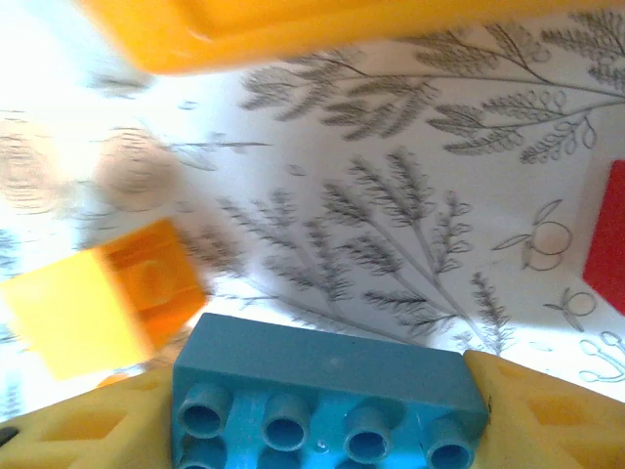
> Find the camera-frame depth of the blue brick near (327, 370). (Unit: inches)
roughly 3.1 inches
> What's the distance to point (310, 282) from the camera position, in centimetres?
roughly 11.5 centimetres
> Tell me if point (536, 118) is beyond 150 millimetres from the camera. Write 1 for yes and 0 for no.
0
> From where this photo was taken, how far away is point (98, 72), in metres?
roughly 0.074 metres
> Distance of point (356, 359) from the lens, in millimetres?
roughly 82 millimetres
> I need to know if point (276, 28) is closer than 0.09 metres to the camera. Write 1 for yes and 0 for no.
1
